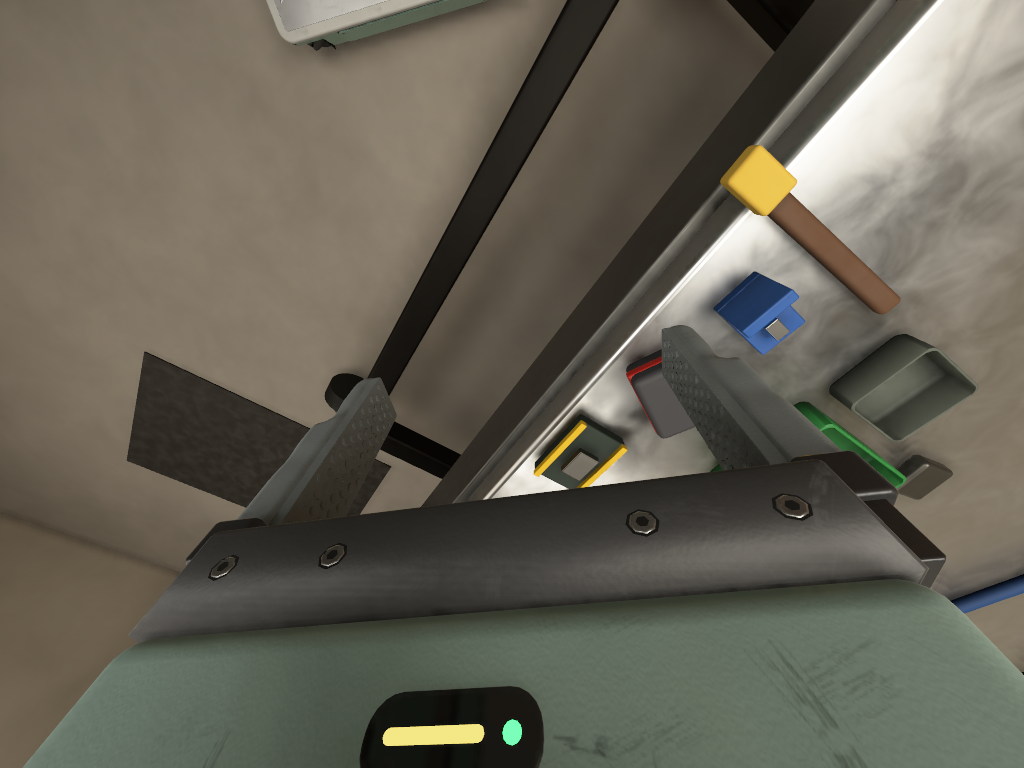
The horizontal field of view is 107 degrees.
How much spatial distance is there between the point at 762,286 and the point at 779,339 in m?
0.067

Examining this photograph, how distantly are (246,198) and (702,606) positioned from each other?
148.5 centimetres

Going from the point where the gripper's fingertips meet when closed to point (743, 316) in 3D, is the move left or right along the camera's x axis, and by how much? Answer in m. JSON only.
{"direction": "right", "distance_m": 0.211}

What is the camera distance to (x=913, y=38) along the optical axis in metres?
0.285

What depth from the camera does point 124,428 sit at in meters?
1.609

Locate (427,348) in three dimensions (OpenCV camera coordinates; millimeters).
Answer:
(-306, -129, 1373)

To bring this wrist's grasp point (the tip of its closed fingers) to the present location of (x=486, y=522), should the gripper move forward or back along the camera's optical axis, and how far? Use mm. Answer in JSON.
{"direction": "back", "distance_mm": 90}

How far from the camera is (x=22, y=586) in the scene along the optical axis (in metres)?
1.775

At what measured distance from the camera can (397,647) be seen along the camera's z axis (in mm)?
48

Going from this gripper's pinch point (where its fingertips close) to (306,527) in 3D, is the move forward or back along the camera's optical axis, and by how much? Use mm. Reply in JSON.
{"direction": "back", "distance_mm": 82}

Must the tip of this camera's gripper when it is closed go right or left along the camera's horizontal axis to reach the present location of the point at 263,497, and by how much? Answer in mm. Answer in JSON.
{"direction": "left", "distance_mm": 69}

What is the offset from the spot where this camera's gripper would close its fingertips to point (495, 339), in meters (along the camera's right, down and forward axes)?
(-0.061, -0.155, 1.194)

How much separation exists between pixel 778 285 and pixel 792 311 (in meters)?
0.068

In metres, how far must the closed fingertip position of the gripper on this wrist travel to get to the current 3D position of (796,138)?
0.367

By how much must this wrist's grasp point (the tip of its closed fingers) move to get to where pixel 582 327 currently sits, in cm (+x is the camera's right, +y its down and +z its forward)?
(9.3, -7.3, 36.0)

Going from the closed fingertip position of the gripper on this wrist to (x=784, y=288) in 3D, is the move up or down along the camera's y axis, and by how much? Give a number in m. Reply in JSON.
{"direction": "up", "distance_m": 0.079}

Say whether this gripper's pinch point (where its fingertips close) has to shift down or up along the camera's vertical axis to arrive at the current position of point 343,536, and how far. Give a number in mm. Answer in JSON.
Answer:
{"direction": "down", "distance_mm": 30}

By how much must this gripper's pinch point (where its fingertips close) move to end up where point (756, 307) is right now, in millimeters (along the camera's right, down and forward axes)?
(218, -66, 190)

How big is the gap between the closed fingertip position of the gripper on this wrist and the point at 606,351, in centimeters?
31.1

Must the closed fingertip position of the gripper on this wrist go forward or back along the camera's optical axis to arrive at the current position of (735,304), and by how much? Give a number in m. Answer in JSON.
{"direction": "forward", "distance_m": 0.216}
